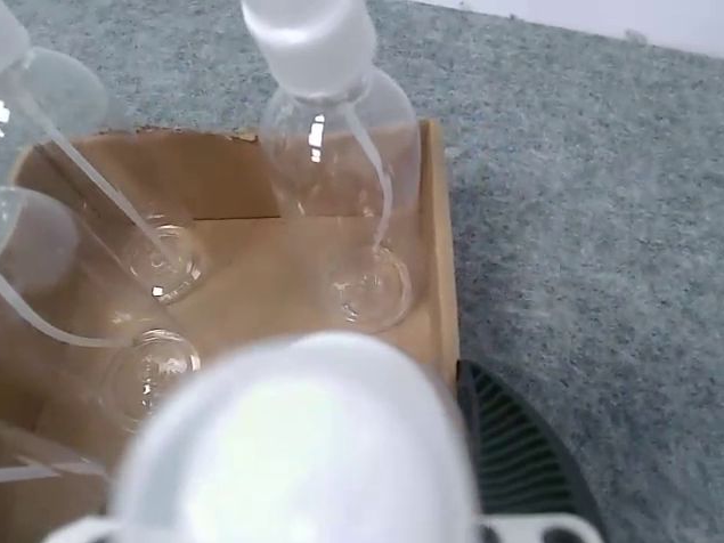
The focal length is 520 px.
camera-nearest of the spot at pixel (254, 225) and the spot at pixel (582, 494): The spot at pixel (582, 494).
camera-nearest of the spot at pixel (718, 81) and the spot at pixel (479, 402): The spot at pixel (479, 402).
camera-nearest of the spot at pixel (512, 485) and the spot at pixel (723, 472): The spot at pixel (512, 485).
